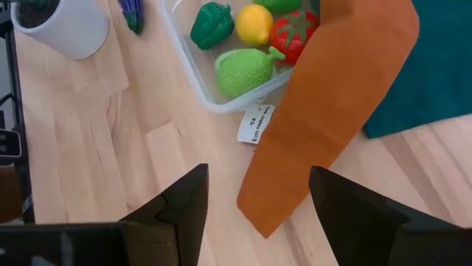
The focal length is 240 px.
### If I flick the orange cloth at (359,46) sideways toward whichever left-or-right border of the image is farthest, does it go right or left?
left

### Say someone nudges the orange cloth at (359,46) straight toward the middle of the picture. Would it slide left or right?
left

